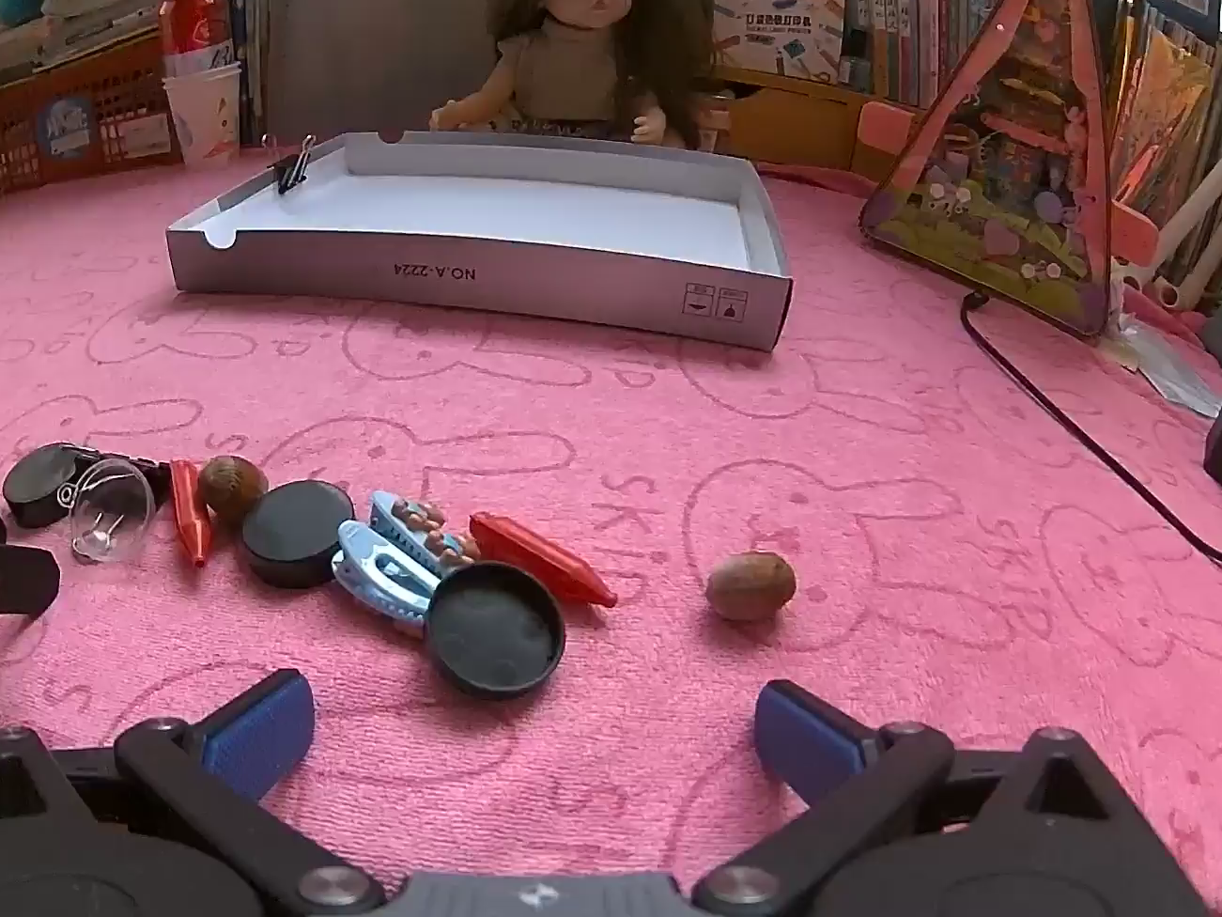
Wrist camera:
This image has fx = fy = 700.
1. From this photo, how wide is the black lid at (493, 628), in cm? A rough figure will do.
3 centimeters.
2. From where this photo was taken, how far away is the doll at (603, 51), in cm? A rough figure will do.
45 centimeters.
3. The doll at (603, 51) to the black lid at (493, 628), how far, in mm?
484 millimeters.
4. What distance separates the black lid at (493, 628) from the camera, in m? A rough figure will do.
0.17 meters.
